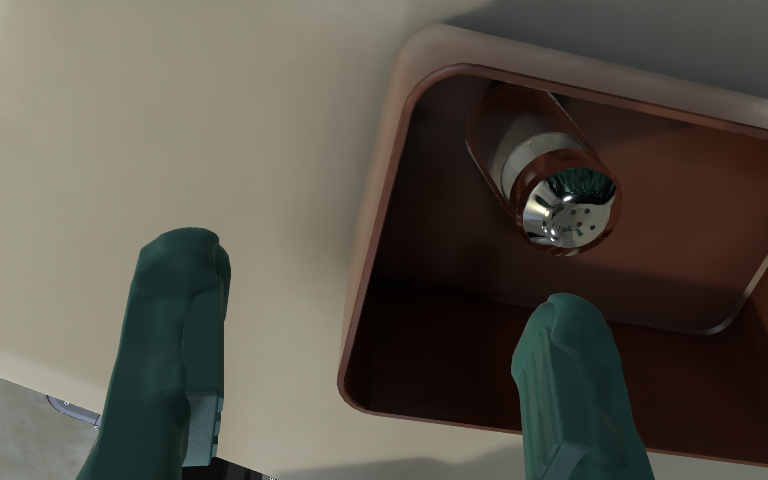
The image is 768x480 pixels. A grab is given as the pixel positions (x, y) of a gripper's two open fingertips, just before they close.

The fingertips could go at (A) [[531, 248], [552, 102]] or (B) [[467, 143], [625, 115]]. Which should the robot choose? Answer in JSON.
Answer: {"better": "A", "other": "slips"}

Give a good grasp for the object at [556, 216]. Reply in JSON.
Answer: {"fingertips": [[480, 223], [622, 132]]}

